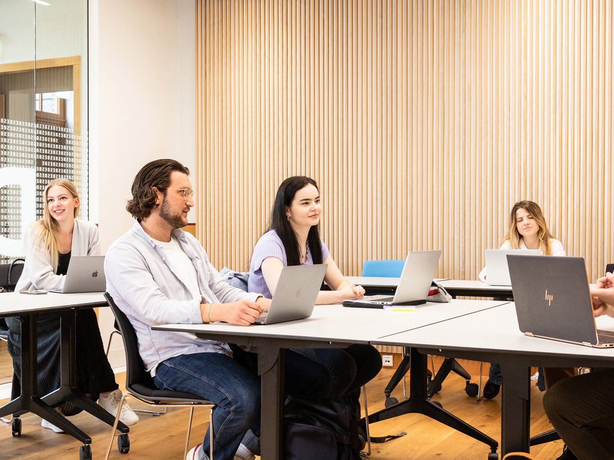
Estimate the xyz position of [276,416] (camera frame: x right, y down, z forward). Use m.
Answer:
(-0.10, 0.61, 2.50)

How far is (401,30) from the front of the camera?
6.28 metres

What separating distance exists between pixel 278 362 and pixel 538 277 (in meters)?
0.85

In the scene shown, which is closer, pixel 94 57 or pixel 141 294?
pixel 141 294

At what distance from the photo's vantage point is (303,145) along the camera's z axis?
666 centimetres

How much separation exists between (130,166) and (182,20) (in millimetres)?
1611

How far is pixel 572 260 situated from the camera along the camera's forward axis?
6.69 ft

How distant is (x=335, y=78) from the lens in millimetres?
6517

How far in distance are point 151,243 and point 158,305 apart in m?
0.32

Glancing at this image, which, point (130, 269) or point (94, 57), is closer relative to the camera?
point (130, 269)

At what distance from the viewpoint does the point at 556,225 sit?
228 inches

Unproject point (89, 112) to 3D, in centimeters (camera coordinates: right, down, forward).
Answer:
(-175, -95, 609)

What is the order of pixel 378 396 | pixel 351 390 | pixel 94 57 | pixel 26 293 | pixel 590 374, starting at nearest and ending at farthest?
pixel 590 374 < pixel 351 390 < pixel 26 293 < pixel 378 396 < pixel 94 57

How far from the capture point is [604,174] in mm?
5665

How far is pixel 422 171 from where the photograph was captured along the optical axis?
6.26 meters

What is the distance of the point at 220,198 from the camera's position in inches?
275

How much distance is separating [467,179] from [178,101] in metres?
2.80

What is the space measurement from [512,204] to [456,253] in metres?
0.58

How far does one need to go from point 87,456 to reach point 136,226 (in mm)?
1236

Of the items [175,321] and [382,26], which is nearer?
[175,321]

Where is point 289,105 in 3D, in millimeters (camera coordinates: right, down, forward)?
(-154, -1090, 6679)

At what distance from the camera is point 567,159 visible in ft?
18.9

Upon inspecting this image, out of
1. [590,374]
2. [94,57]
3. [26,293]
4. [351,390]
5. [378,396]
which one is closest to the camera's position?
[590,374]
